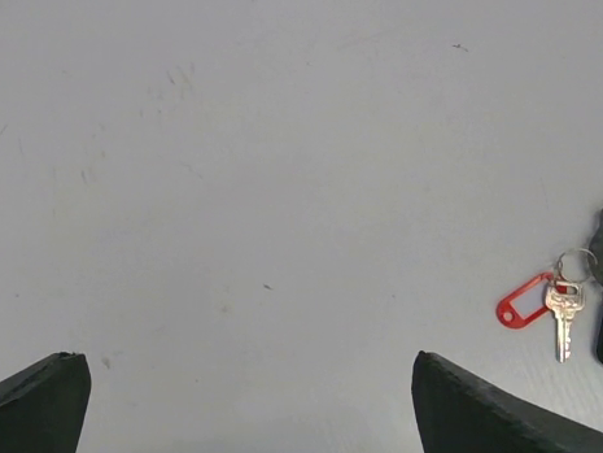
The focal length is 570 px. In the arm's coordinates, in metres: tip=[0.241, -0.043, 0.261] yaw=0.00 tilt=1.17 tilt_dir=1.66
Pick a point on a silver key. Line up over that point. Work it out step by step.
Silver key: at (563, 300)
Spot straight below the gripper: (326, 420)
Offset right in the picture ~ 0.155 m
Offset up in the picture ~ 0.073 m
Picture right, in the arm's axes = (cos(yaw), sin(yaw)) = (cos(0.00), sin(0.00)) = (1.000, 0.000)
Picture up, in the arm's axes = (-sin(yaw), cos(yaw)) = (0.000, 1.000)
Move = offset right * picture right + offset up * picture up = 0.155 * (1.000, 0.000) + 0.073 * (0.000, 1.000) = (0.155, 0.073) m
New position = tip + move = (0.241, -0.043) + (0.155, 0.073) = (0.396, 0.030) m
Length of the move = sqrt(0.155**2 + 0.073**2) = 0.171 m
Lined up before the move (within 0.02 m)? 0.171 >= 0.02, so no
